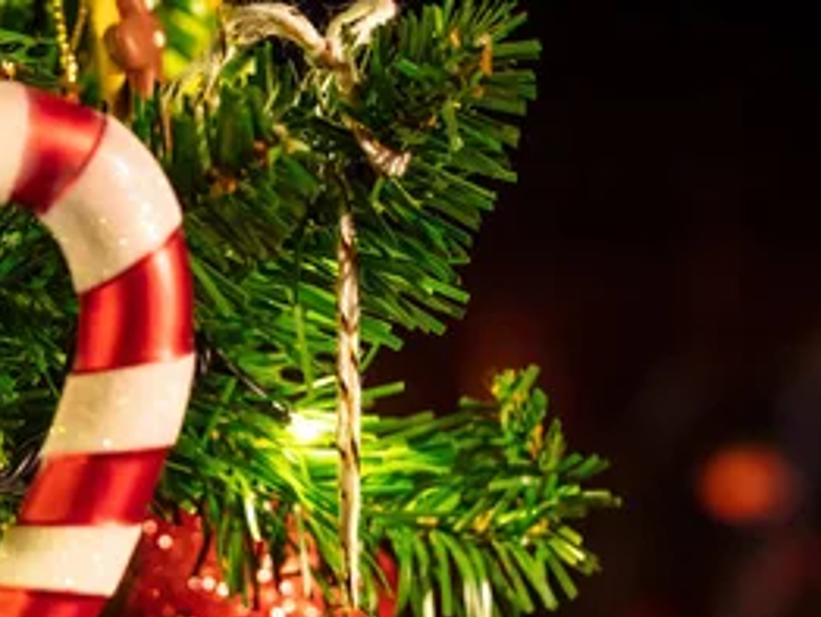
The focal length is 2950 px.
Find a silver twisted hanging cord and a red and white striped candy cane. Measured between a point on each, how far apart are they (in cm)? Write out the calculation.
Silver twisted hanging cord: at (349, 399), depth ≈ 41.5 cm
Red and white striped candy cane: at (98, 389), depth ≈ 38.2 cm
Offset across the image ≈ 3.2 cm
Depth offset = 41.5 − 38.2 = 3.3 cm
Distance = √(offset across the image² + depth offset²) = √(3.2² + 3.3²) = 4.6 cm
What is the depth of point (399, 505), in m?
0.46
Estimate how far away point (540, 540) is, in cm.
46.3
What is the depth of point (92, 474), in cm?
38.2
